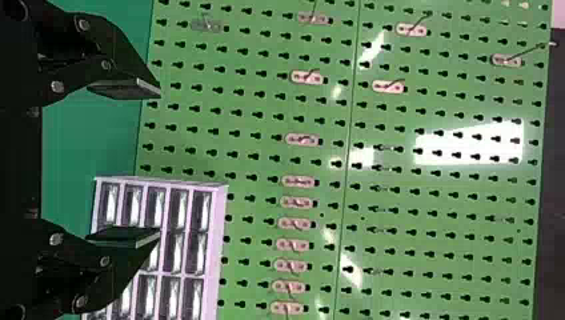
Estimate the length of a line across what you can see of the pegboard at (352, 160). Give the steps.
Physical size ≈ 98.8 cm
Opposite edges: (137, 160), (540, 160)
Size in pixels = 540 − 137 = 403 px
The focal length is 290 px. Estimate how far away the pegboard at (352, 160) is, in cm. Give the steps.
Distance = focal length × physical size / size in pixels = 290 × 98.8 / 403 = 71.1 cm
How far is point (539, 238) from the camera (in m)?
0.777
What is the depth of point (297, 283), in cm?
67.8
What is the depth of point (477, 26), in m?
0.720
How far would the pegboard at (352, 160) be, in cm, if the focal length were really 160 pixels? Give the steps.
Distance = focal length × physical size / size in pixels = 160 × 98.8 / 403 = 39.2 cm
